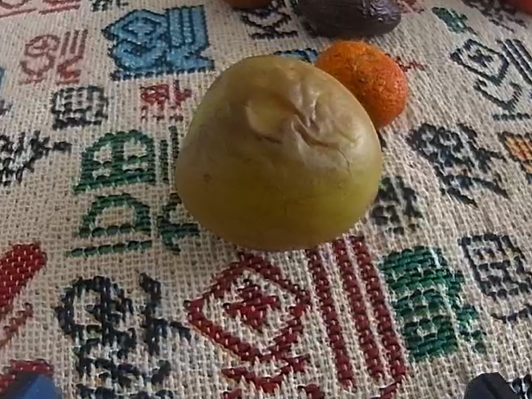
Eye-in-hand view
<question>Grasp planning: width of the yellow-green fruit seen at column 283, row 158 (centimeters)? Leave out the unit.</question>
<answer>4.7</answer>
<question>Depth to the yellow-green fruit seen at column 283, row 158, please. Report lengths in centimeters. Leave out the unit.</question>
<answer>10.3</answer>
